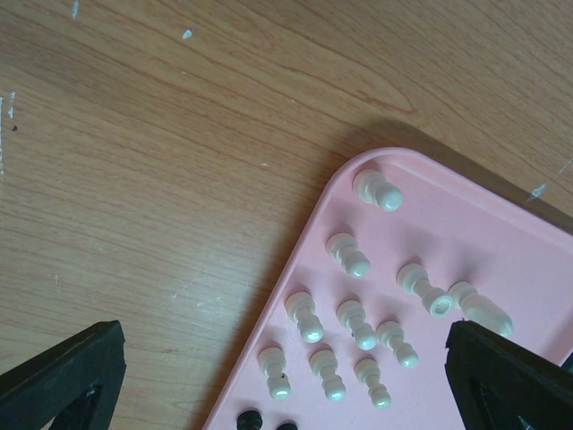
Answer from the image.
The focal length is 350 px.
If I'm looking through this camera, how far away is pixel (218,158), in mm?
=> 159
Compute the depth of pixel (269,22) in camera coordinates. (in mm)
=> 144
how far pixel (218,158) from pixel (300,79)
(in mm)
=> 51
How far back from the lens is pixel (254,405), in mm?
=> 213
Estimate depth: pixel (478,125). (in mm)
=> 180
